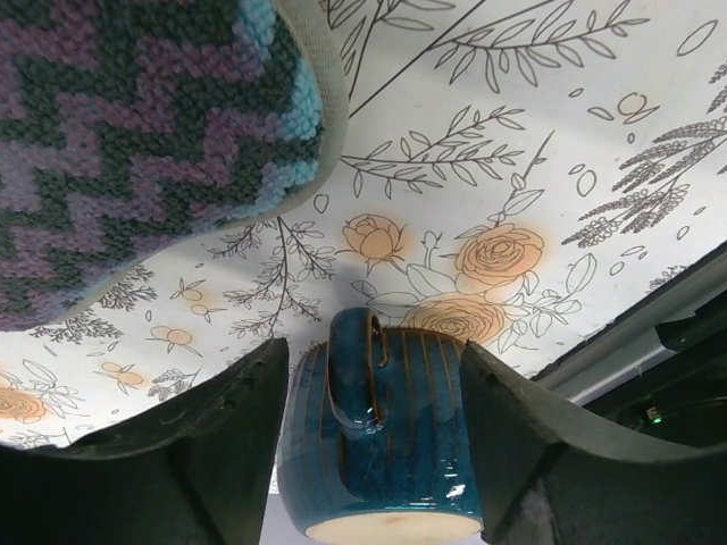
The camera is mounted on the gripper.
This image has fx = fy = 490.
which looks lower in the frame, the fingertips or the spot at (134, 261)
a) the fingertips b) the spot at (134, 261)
a
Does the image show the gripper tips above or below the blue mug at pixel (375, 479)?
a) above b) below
a
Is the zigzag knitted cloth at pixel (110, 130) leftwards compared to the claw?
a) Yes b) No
a
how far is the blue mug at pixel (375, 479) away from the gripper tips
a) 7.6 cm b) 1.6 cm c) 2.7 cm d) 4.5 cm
d
